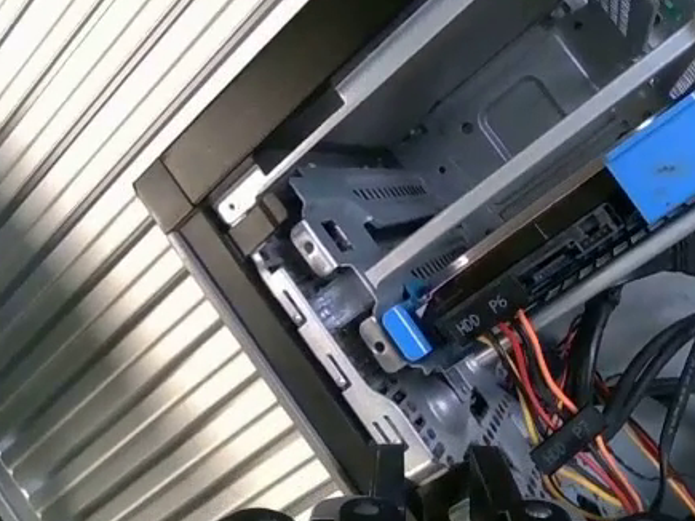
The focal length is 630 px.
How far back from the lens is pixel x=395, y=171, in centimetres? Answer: 29.5 centimetres from the camera.
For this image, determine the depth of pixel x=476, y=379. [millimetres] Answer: Looks like 270 millimetres.
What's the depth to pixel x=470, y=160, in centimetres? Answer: About 32.5 centimetres from the camera.
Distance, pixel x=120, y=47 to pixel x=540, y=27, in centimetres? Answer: 25.4 centimetres
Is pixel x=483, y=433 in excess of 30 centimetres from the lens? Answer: no
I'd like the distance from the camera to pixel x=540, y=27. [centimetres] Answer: Around 30.1 centimetres.
